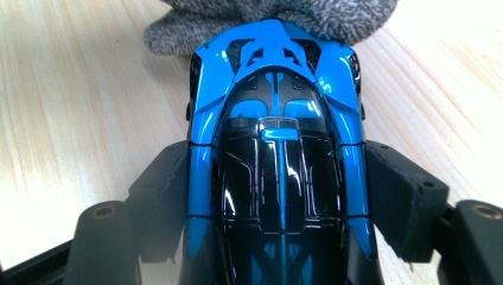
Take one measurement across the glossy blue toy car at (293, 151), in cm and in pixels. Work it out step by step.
Actual span ≈ 5.6 cm
Endpoints: (190, 151), (363, 151)
Apparent span = 363 - 190 = 173 px
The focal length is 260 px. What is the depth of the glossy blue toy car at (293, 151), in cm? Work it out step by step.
Depth = focal length × actual span / apparent span = 260 × 5.6 / 173 = 8.4 cm
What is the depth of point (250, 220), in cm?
7.8
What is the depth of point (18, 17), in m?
0.221
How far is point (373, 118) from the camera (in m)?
0.179
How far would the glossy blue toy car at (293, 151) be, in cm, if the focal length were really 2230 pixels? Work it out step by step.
Depth = focal length × actual span / apparent span = 2230 × 5.6 / 173 = 72.2 cm
